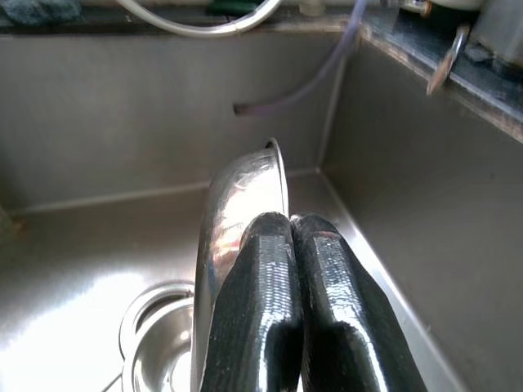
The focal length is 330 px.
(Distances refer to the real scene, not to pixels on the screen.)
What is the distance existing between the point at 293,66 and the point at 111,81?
216 millimetres

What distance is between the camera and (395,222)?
1.223ft

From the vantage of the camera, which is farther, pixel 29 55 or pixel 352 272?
pixel 29 55

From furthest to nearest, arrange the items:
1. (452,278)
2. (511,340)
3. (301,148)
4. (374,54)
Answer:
(301,148)
(374,54)
(452,278)
(511,340)

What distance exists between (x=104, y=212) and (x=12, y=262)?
0.117m

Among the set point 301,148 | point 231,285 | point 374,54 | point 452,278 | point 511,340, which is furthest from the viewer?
point 301,148

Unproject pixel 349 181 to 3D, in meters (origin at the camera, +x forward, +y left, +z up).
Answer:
(0.451, -0.118, 0.021)

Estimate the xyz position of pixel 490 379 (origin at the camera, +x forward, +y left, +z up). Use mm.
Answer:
(287, -200, -162)

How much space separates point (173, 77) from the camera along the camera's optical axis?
378 mm

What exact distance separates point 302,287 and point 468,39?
1.231 ft

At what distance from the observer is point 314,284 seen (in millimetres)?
64

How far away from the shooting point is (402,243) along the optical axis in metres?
0.366

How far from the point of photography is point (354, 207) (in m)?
0.448

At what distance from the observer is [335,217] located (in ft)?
1.538

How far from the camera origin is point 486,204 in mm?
260

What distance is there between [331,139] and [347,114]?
0.057 meters

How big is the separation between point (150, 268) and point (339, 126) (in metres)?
0.313

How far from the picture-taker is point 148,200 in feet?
1.545

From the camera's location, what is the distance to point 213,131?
438 mm

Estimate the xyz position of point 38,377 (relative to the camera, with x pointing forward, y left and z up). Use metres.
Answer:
(0.311, 0.217, -0.173)

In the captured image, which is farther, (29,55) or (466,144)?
(29,55)

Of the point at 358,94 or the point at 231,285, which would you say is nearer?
the point at 231,285

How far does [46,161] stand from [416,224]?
0.441m
